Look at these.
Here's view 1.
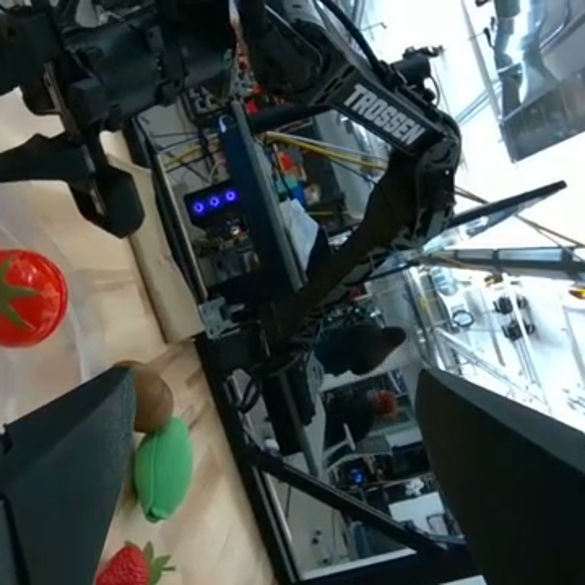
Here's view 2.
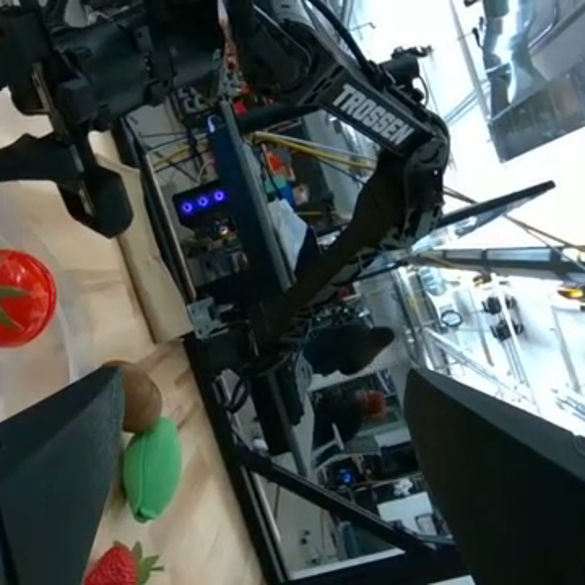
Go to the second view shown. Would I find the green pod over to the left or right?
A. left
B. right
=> A.
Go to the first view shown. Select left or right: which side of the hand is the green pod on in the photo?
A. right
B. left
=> B.
